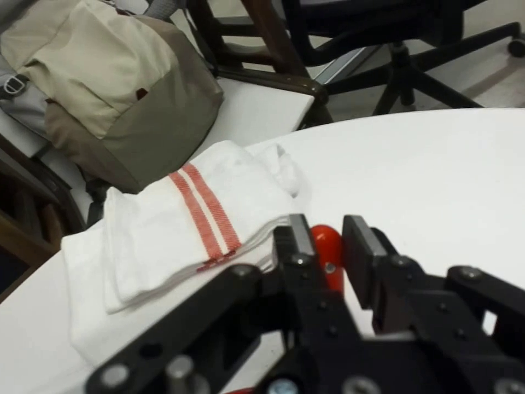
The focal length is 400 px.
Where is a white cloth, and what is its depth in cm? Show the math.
Position in the image: (142, 255)
Endpoints: (70, 296), (295, 168)
Apparent span = sqrt((295 - 70)^2 + (296 - 168)^2) = 259 px
Real span: about 20.4 cm
Distance from the camera = focal length * real span / apparent span = 400 * 20.4 / 259 = 31.5 cm
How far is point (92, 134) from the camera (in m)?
0.685
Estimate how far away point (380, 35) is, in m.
0.971
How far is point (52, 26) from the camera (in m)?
0.765
